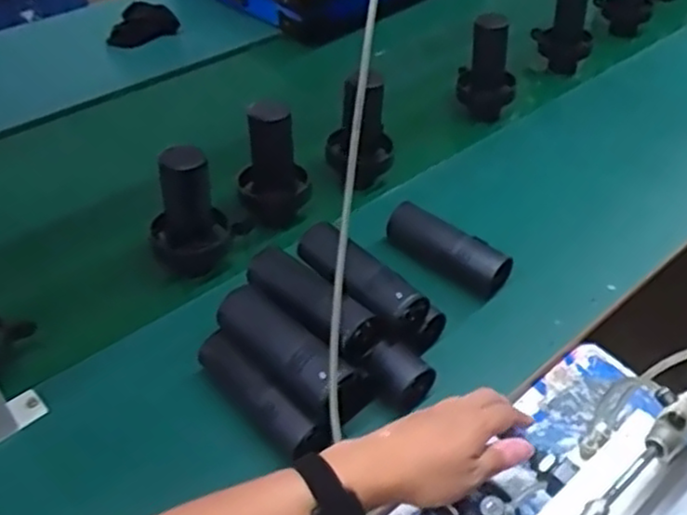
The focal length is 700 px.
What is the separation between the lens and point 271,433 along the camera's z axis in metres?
0.695

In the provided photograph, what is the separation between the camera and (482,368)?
79.9 centimetres

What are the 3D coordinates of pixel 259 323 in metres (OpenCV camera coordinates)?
(-0.084, 0.066, 0.712)

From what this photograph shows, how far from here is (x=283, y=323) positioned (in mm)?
708

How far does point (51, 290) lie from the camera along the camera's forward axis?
897 millimetres

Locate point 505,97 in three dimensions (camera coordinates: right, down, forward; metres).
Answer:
(0.271, -0.268, 1.157)

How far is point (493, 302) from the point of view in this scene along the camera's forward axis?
86.3 cm

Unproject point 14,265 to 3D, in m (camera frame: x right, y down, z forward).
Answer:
(-0.416, 0.010, 0.908)

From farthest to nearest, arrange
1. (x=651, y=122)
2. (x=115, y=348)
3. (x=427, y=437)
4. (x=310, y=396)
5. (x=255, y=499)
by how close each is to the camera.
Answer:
(x=651, y=122)
(x=115, y=348)
(x=310, y=396)
(x=427, y=437)
(x=255, y=499)

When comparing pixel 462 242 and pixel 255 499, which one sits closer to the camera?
pixel 255 499

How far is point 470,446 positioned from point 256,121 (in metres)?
0.519

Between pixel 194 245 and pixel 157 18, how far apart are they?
69.3cm

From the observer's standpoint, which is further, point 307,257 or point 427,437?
point 307,257

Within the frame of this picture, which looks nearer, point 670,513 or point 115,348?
point 670,513

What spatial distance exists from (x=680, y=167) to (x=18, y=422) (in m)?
0.956

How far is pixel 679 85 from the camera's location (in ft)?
4.173

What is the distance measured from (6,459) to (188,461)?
0.176 m

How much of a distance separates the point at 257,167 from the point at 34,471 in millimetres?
456

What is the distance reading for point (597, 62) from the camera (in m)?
1.421

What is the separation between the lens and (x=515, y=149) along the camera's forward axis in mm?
1105

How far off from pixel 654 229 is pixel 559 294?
8.11 inches

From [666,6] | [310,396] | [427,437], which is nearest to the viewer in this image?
[427,437]

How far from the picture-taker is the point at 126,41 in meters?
1.373
